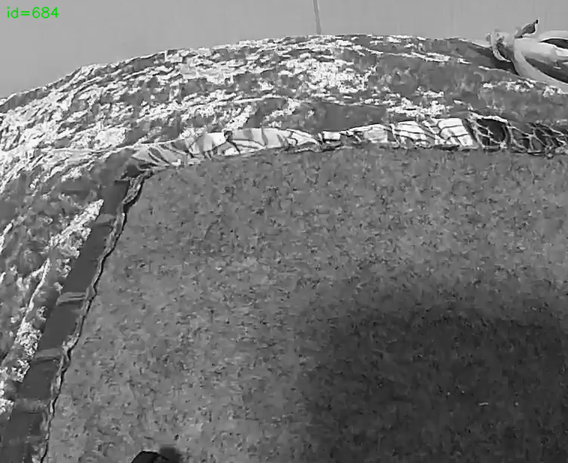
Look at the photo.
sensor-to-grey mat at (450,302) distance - 11.4 centimetres
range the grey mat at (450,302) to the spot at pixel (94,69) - 27.8 centimetres
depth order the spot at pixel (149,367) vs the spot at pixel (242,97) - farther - The spot at pixel (242,97)
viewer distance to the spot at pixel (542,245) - 12.1 centimetres
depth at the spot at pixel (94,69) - 28.6 centimetres
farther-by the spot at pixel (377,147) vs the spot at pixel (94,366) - 4.2 centimetres
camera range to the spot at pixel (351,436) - 9.5 centimetres
